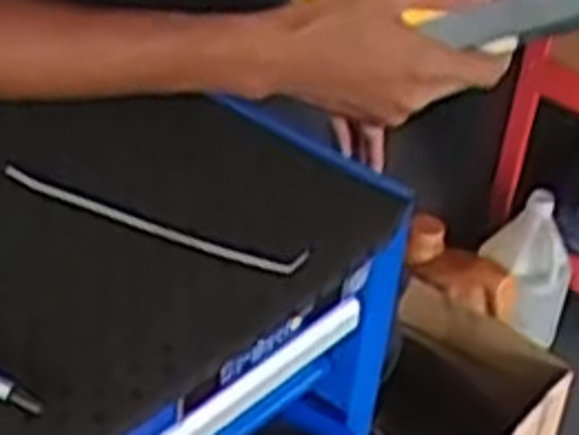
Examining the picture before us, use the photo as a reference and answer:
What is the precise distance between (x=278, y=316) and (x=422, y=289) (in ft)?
3.889

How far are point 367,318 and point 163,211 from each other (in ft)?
0.457

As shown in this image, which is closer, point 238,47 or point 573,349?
point 238,47

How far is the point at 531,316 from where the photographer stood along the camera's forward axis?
206.7cm

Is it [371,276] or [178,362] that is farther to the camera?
[371,276]

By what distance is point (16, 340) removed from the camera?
625mm

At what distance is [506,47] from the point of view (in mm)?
816

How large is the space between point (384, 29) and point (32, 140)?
21.9 cm

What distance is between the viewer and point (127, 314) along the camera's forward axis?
654mm

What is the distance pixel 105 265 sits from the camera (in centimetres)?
68.3

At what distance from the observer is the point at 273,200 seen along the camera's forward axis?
74.3cm

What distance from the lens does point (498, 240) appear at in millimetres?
2100

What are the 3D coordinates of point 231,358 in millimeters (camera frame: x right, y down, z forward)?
(-29, 70, 668)

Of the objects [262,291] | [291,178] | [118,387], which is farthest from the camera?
[291,178]

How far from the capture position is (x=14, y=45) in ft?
2.629

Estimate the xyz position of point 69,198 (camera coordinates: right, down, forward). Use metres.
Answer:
(-0.120, -0.010, 0.732)

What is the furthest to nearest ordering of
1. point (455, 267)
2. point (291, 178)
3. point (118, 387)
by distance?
point (455, 267)
point (291, 178)
point (118, 387)

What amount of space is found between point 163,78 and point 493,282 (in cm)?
111.3

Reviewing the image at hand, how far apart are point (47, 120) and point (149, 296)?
0.585ft

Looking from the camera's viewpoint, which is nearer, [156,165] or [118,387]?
[118,387]

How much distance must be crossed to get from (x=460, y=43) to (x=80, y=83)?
239 millimetres

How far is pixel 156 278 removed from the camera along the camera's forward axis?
683 mm

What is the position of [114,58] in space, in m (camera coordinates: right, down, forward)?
(-0.107, -0.097, 0.817)
